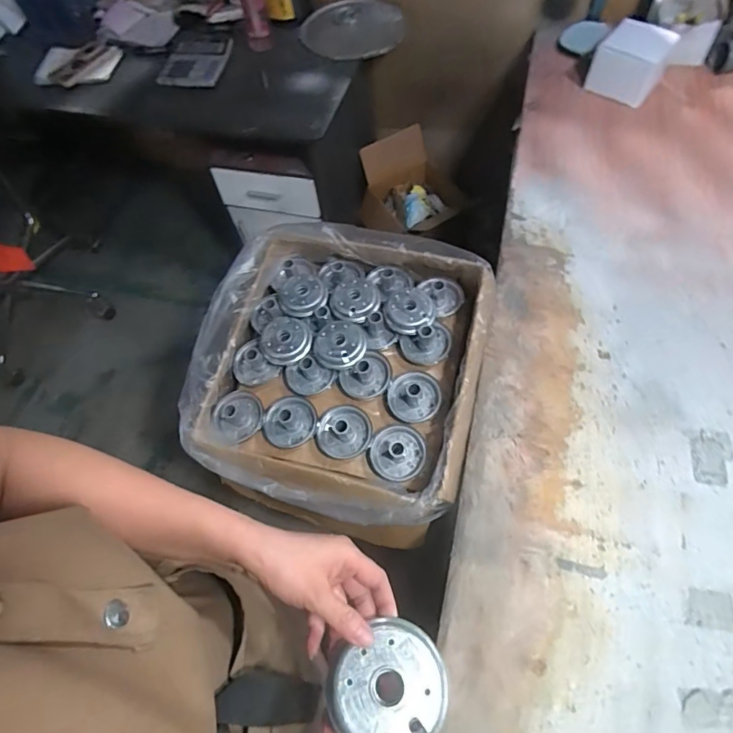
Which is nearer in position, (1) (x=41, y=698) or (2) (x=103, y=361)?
(1) (x=41, y=698)

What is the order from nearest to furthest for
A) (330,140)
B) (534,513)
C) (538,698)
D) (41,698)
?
(41,698), (538,698), (534,513), (330,140)

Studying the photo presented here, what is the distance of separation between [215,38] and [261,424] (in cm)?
111.5

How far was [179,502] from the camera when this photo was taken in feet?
1.205

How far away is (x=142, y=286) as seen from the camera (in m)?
1.841

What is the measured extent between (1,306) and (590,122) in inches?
85.33

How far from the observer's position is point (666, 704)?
1.852ft

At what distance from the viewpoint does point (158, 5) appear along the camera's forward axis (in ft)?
4.580

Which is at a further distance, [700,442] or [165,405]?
[165,405]

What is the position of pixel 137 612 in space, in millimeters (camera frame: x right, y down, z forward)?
(-128, 137, 261)

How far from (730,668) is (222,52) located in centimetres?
161.1

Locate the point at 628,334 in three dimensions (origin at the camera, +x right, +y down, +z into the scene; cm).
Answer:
(45.7, -5.6, 81.6)

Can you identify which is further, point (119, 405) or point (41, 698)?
point (119, 405)

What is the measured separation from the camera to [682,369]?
0.776 meters

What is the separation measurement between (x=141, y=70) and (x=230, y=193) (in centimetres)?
39.7

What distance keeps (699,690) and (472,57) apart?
163.2 cm

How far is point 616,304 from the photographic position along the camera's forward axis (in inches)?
33.34

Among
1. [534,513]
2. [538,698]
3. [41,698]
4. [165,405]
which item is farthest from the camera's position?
[165,405]

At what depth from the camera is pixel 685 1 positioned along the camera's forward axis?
1.199m

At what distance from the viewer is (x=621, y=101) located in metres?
1.101

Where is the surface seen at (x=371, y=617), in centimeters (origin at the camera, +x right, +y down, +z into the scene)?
(0.4, 21.0, 39.1)

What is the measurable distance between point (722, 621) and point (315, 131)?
1.145 metres

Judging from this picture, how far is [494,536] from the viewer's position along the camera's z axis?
2.187 ft
